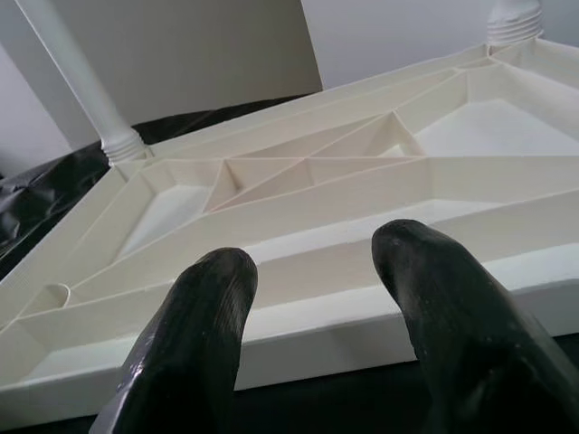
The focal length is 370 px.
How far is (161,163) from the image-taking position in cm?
35.8

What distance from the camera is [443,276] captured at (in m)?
0.07

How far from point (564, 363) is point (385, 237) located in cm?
4.4

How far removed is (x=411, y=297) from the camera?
79 mm

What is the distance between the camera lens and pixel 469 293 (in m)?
0.06

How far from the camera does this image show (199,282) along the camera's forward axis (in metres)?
0.07

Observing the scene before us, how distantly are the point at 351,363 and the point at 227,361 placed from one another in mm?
86

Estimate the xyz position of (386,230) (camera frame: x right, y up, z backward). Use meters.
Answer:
(0.025, -0.004, -0.095)

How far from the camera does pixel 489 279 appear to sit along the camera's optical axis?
0.216ft

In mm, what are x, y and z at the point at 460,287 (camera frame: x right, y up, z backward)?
(30, -13, -64)

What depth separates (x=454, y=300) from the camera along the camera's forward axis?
0.06 meters

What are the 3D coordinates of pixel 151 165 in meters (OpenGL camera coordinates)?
(-0.137, 0.048, -0.363)

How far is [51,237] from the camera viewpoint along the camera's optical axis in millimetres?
250

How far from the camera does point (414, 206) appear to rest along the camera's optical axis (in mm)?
196

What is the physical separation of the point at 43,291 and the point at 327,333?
0.18 meters
